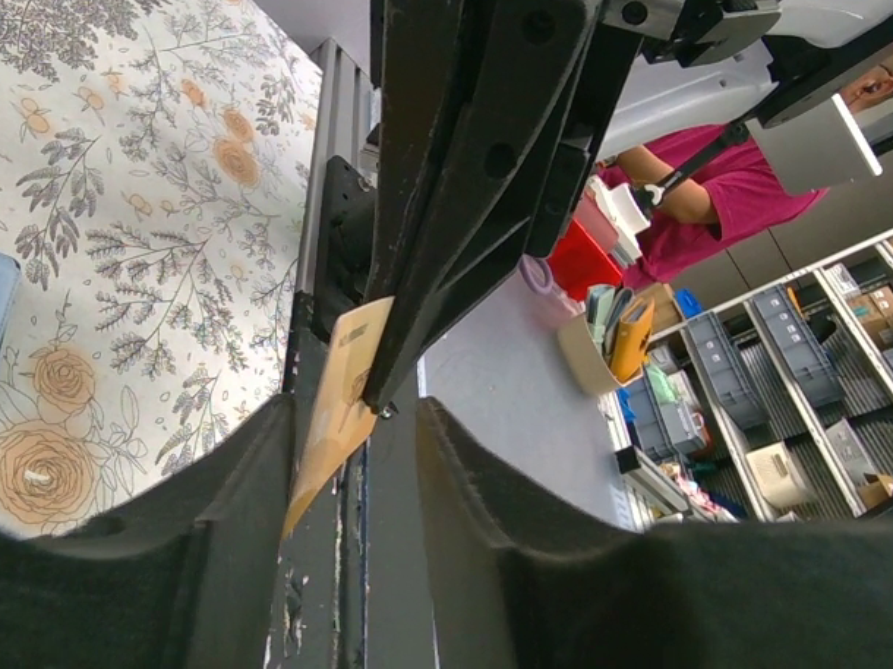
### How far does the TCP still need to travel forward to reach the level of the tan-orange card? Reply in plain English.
Around 0.008 metres forward.

